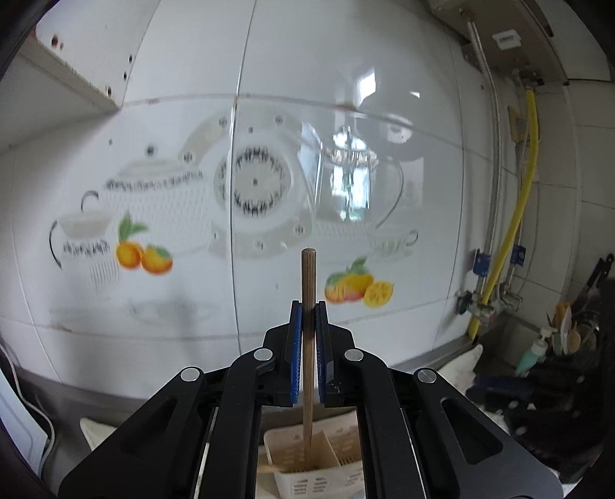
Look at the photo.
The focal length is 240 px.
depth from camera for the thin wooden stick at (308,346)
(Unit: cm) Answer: 12.1 centimeters.
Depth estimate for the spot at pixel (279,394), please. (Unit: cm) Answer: 6.4 centimeters.
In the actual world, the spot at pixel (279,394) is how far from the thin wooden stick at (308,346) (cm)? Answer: 5.8 centimeters.
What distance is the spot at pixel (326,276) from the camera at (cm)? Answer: 26.0 centimeters.
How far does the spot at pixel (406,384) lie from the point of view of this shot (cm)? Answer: 6.8 centimeters.
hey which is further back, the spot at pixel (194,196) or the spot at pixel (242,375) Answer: The spot at pixel (194,196).
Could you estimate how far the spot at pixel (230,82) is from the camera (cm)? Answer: 17.9 centimeters.
